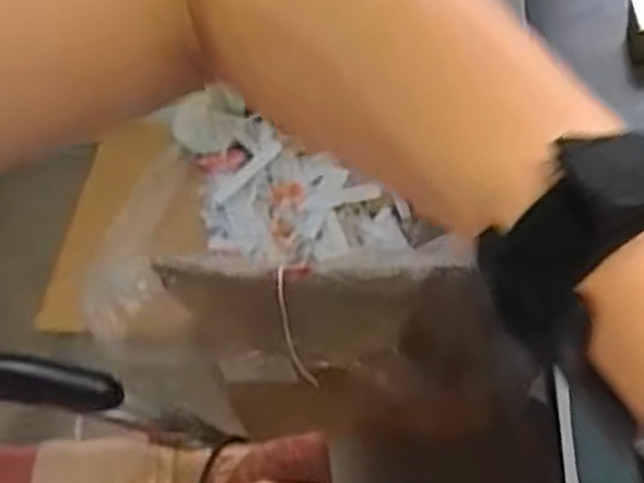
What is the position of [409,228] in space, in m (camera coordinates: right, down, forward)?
(0.111, -0.016, 1.077)

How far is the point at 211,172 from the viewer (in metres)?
1.102

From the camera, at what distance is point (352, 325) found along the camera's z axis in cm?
86.2

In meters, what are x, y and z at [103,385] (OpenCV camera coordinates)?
(-0.141, 0.095, 0.614)

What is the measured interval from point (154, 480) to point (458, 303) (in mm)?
307

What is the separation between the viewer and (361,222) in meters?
1.081

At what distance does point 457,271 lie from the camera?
80.1 cm

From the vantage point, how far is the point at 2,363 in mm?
587

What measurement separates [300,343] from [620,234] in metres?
0.730

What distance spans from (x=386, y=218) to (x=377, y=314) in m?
0.248

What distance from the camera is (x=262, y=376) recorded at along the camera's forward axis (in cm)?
104.8

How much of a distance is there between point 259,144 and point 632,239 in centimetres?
94.1

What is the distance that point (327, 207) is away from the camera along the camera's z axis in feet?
3.538

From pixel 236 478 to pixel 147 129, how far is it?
0.567 metres

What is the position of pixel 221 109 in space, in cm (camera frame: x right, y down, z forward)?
(-11.6, -15.9, 106.3)

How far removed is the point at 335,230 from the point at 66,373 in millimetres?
500

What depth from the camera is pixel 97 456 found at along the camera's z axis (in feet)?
2.227

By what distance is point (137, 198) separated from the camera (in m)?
1.097
